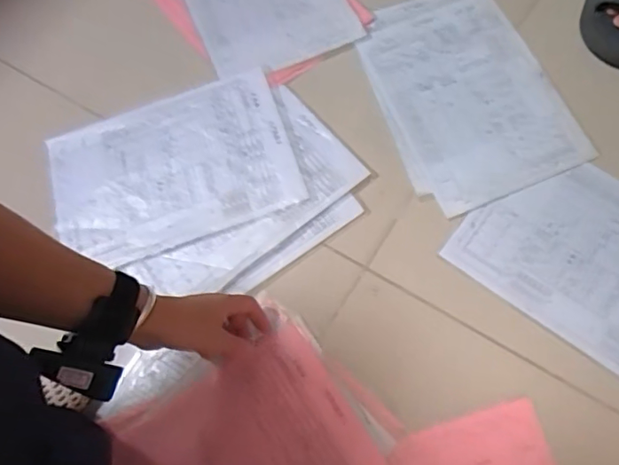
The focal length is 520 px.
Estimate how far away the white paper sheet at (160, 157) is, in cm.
65.1
